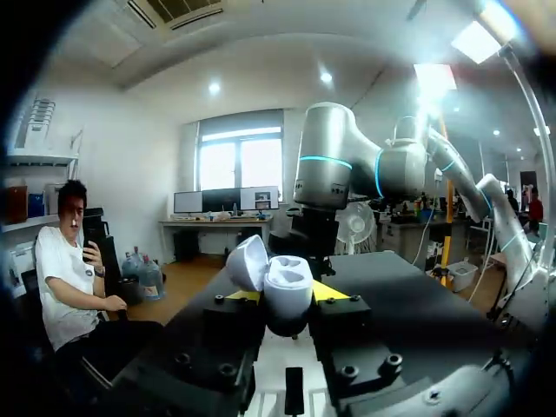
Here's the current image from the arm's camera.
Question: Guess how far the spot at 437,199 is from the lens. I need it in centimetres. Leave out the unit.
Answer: 259

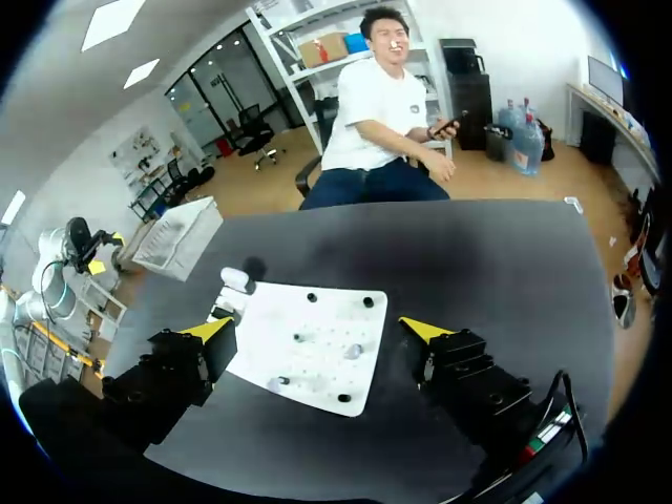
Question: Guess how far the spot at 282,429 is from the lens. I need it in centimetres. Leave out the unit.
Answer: 20

